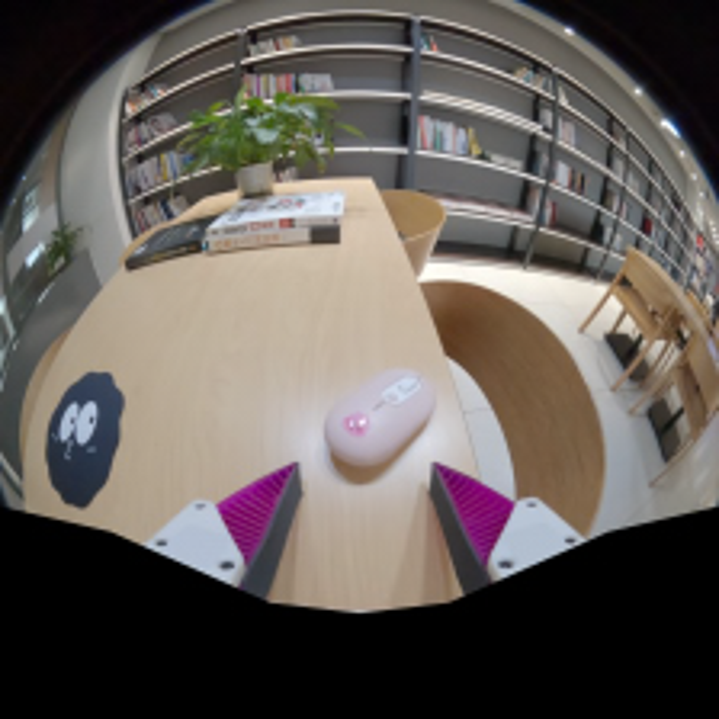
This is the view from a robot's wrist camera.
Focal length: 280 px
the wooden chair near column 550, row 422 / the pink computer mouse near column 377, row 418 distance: 11 inches.
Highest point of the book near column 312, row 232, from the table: 1 inch.
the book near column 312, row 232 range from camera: 18 inches.
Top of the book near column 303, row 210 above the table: 2 inches.
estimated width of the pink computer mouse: 2 inches.
